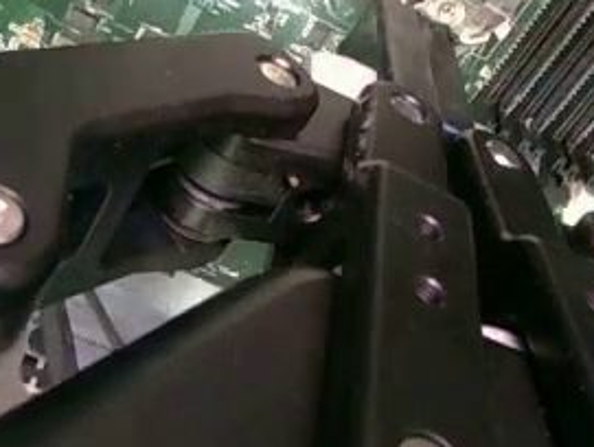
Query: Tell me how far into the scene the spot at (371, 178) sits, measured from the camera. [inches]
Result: about 3.9 inches
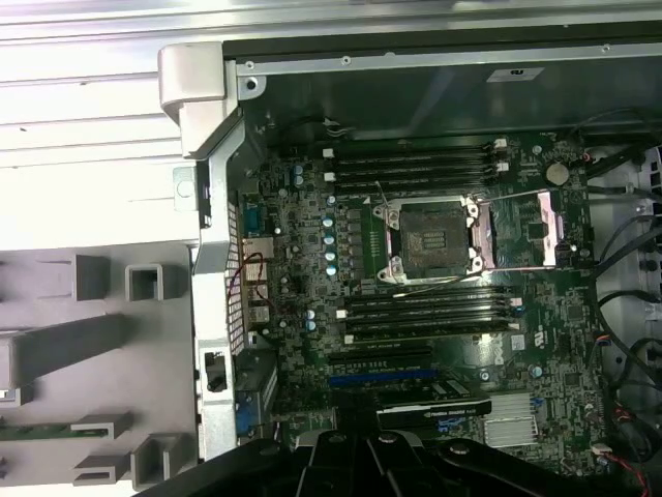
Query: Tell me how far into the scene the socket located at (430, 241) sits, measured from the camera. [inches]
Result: about 14.1 inches
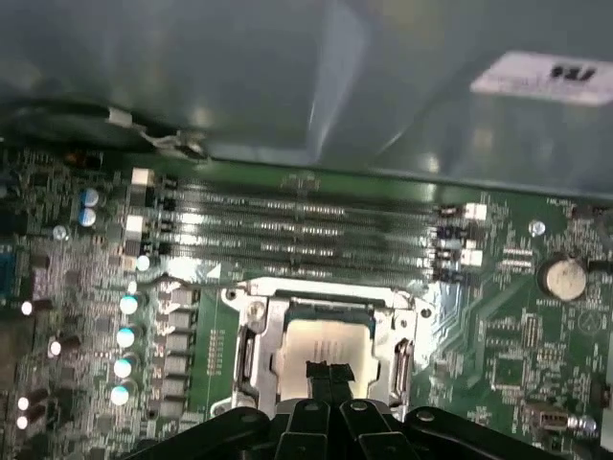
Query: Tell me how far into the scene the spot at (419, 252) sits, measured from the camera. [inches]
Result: about 7.3 inches
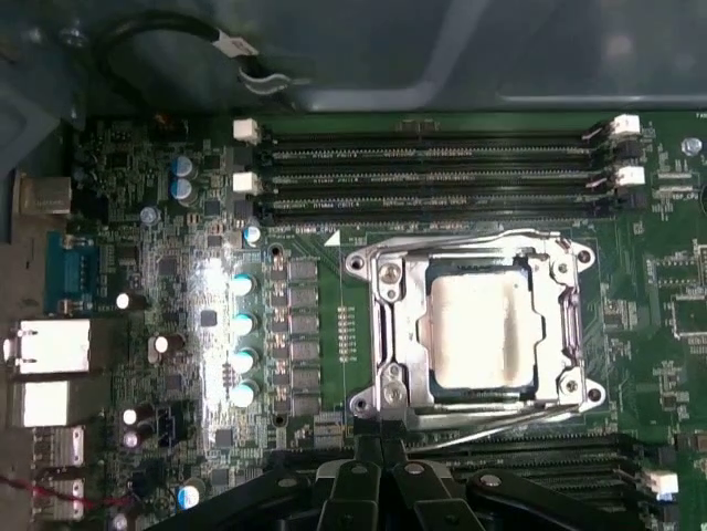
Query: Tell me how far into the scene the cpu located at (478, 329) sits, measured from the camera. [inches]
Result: about 6.7 inches
